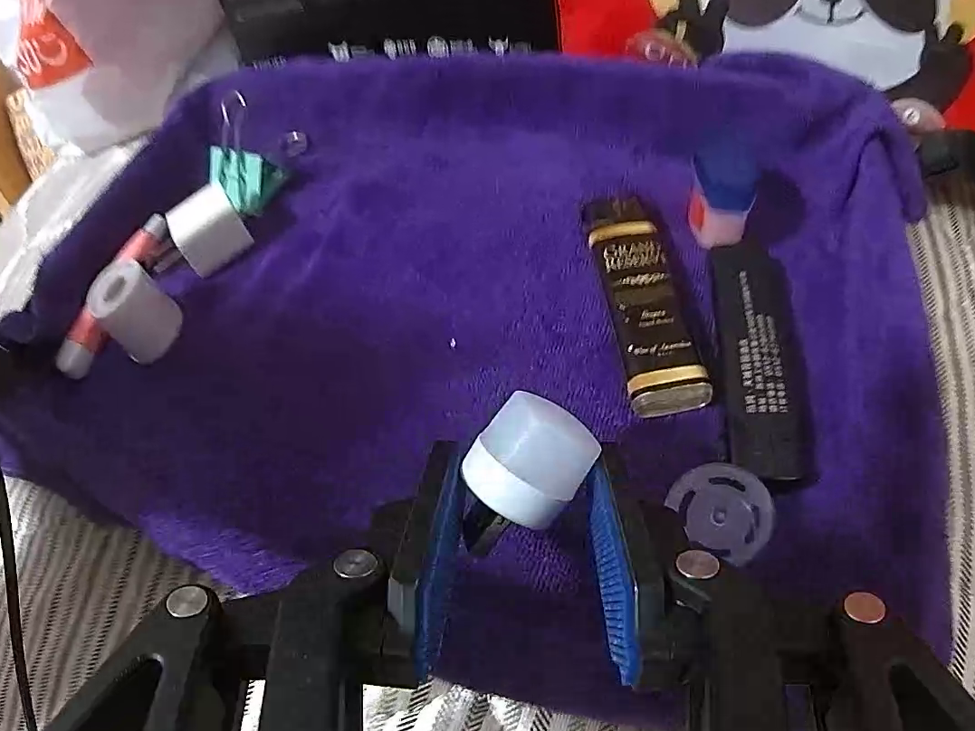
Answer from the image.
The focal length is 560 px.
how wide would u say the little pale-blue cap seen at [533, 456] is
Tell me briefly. Best guess: 0.9 inches.
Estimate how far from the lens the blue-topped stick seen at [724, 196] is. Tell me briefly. Roughly 6.2 inches.
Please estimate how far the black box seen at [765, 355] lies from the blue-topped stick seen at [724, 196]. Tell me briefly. approx 1.9 inches
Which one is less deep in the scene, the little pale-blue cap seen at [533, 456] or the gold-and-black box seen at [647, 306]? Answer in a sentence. The little pale-blue cap is in front.
